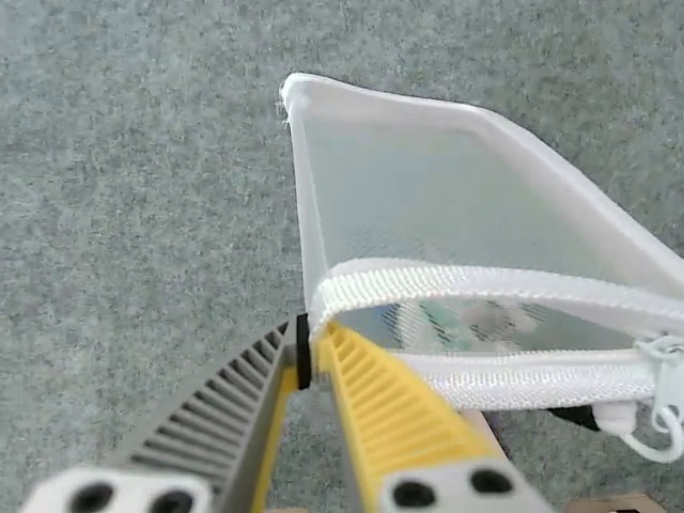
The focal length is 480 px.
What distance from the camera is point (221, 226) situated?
278mm

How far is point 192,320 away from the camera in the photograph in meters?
0.277

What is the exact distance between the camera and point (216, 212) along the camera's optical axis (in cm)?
27.8

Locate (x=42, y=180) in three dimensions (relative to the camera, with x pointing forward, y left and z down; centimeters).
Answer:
(26.8, 15.8, -3.8)

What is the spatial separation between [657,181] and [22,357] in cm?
39.1

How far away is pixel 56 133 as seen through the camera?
26.8cm

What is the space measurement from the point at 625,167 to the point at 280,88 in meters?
0.219

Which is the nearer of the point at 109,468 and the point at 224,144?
the point at 109,468

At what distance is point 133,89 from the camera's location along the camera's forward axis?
272mm

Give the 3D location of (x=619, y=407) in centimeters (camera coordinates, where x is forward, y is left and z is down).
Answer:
(12.2, -7.3, 4.0)

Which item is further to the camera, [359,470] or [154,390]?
[154,390]

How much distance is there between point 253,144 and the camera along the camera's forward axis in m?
0.280

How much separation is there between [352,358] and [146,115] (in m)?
0.221

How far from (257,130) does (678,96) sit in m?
0.267

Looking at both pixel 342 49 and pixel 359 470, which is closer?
pixel 359 470

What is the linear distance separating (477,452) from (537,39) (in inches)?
11.50

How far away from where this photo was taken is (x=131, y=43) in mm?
272

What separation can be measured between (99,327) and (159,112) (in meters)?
0.125

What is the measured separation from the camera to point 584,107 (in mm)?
302

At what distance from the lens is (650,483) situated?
1.014 ft

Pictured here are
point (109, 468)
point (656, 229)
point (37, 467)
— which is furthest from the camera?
point (656, 229)

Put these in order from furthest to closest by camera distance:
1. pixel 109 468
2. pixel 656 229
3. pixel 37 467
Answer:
pixel 656 229, pixel 37 467, pixel 109 468

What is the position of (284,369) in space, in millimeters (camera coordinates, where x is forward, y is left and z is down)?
(109, 10, 27)
